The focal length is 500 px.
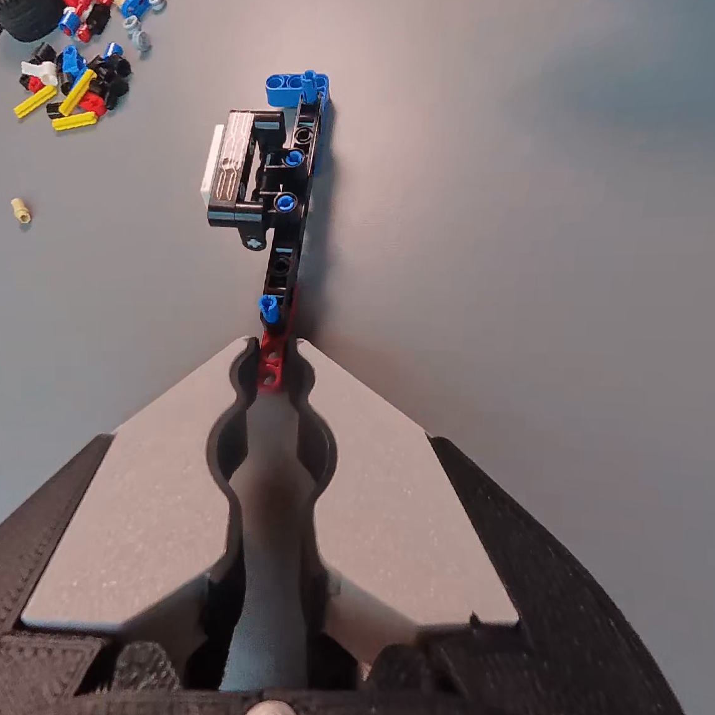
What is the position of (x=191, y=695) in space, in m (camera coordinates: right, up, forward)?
(-0.018, -0.036, 0.048)

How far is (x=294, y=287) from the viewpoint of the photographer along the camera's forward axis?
0.152m

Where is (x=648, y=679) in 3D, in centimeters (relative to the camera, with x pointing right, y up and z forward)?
(3.3, -3.8, 6.3)

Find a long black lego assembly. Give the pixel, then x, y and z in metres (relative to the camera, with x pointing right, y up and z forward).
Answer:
(285, 194), at (-0.023, 0.046, 0.146)

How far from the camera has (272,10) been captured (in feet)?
0.715

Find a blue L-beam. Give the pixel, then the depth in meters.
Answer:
(295, 88), 0.185 meters

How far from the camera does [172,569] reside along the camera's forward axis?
6.5cm

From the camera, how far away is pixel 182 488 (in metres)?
0.079

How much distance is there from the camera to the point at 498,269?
157mm

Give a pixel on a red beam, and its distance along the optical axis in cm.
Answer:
(271, 366), 14.9 cm

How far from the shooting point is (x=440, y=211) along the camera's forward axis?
0.168 m

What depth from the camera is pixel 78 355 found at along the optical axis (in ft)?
0.573

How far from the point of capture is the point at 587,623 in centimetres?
6.8
